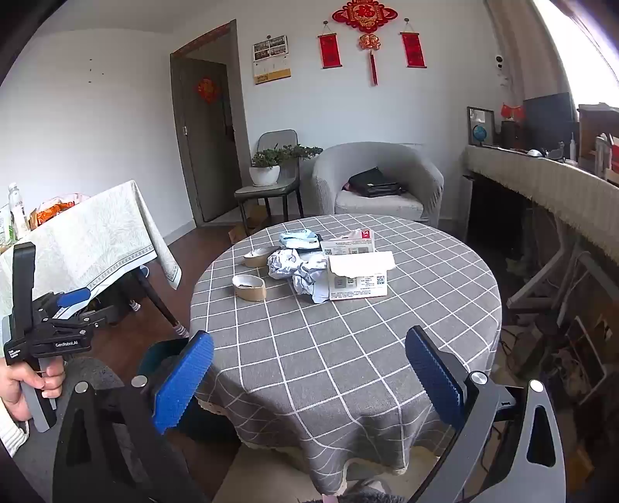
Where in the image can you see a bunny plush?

I can't spot any bunny plush.

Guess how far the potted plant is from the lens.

About 1.54 metres from the camera.

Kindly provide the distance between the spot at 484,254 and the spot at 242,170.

Best guess: 2.93 metres.

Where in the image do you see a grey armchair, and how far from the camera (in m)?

380,156, 1.48 metres

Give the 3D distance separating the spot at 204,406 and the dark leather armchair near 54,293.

I can't spot any dark leather armchair.

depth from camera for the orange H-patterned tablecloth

This photo doesn't show any orange H-patterned tablecloth.

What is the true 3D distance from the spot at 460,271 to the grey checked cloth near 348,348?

0.22 metres

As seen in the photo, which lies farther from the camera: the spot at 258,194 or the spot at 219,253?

The spot at 219,253 sits farther back.

